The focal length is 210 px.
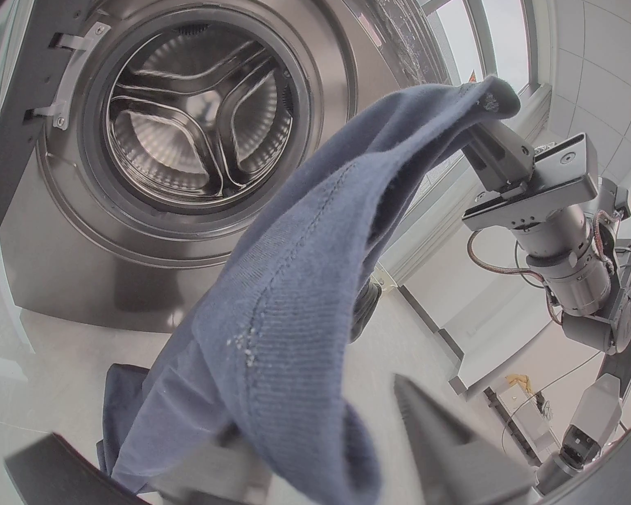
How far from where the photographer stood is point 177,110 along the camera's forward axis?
40.3 centimetres

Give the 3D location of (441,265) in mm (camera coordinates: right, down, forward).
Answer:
(1437, 135, 2170)

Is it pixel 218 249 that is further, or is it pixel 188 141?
pixel 188 141

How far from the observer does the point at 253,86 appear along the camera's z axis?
0.438 metres

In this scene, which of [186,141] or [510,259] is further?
[510,259]

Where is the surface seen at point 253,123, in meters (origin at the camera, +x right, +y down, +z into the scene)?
(-0.172, -0.346, 0.519)

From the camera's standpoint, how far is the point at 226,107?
1.440 ft

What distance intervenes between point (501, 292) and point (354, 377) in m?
2.118

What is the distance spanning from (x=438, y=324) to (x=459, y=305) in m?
0.327

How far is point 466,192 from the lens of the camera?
5.224 feet

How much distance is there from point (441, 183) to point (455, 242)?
763 millimetres

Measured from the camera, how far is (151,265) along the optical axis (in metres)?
0.319

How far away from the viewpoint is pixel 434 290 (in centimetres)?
217.3

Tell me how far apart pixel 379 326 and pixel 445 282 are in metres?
1.336

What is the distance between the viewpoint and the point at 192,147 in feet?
1.572

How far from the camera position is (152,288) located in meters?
0.351

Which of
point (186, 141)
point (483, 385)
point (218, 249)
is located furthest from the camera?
point (483, 385)

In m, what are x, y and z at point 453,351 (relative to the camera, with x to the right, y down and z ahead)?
(1.605, 1.165, 2.019)

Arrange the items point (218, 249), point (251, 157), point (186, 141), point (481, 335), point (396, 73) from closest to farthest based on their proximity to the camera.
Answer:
point (396, 73)
point (218, 249)
point (186, 141)
point (251, 157)
point (481, 335)

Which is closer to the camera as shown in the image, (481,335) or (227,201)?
(227,201)

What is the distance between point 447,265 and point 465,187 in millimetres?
941

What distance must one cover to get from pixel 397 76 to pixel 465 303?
240.5 centimetres

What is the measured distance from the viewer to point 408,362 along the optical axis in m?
1.155
